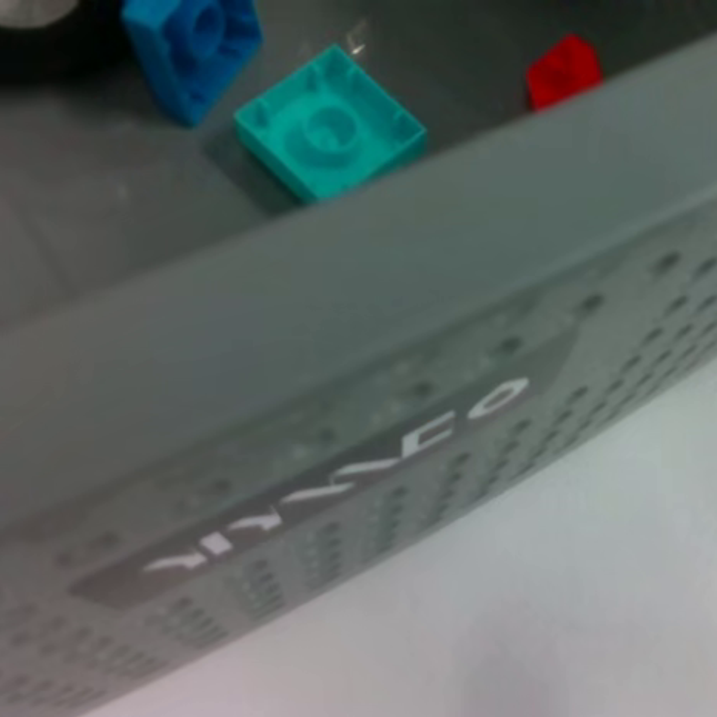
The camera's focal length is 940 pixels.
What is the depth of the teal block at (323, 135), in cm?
22.0
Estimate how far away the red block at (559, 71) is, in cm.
23.2
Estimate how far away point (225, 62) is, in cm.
23.2
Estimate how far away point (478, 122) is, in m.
0.244
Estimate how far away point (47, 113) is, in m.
0.226
